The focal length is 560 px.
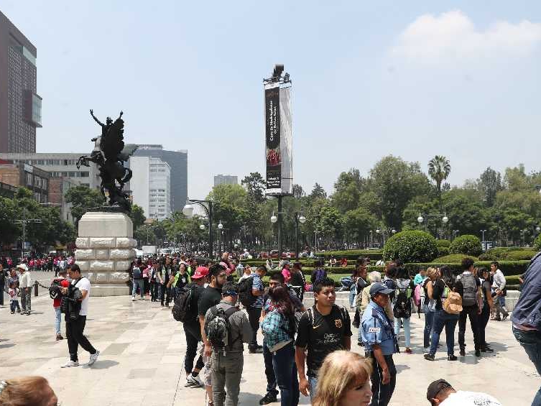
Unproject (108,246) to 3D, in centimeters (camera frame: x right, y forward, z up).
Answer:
(-714, 2489, -193)

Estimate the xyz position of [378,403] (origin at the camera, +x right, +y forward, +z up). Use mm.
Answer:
(1102, 5658, -2049)

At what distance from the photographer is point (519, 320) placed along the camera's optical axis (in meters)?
4.57

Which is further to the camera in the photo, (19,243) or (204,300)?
(19,243)

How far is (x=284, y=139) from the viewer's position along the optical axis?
39.9 metres

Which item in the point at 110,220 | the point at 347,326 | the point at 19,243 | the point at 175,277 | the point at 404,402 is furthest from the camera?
the point at 19,243

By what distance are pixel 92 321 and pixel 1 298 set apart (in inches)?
305

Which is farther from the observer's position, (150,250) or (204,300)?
(150,250)

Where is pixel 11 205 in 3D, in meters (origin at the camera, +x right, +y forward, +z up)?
(-28.58, 62.95, -0.24)

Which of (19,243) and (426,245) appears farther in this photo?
(19,243)

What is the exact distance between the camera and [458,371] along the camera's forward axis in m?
8.69

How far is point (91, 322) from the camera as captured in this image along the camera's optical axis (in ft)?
53.7

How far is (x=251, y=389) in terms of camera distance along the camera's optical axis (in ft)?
26.1

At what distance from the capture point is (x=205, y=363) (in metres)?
6.82

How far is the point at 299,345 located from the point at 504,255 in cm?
2780

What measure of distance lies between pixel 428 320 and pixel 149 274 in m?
16.0

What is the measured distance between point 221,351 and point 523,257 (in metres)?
27.1

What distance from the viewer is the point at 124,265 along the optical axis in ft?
82.0

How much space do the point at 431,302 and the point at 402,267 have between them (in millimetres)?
1326

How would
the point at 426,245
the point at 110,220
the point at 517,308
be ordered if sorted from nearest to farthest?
the point at 517,308
the point at 110,220
the point at 426,245

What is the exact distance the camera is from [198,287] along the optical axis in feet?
26.0

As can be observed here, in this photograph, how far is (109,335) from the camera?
44.6ft

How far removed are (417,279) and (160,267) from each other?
1279cm
